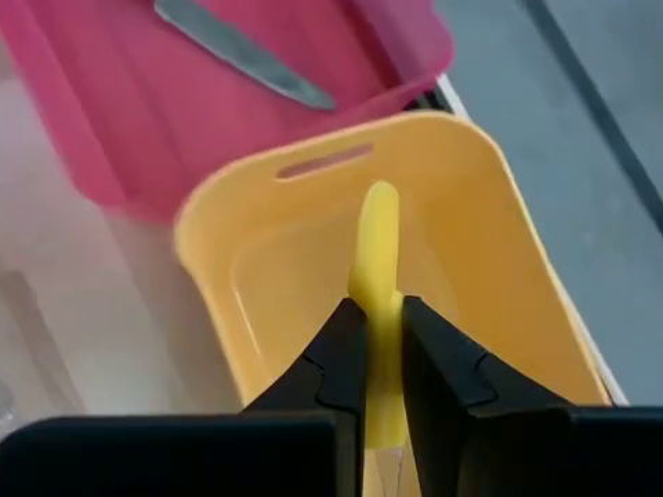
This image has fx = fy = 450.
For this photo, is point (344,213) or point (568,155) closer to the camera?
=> point (344,213)
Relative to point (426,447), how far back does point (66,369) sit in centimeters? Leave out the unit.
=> 13.4
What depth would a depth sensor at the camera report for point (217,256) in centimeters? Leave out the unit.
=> 22.6
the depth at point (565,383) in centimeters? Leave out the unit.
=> 19.3
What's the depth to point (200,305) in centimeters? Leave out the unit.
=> 23.5
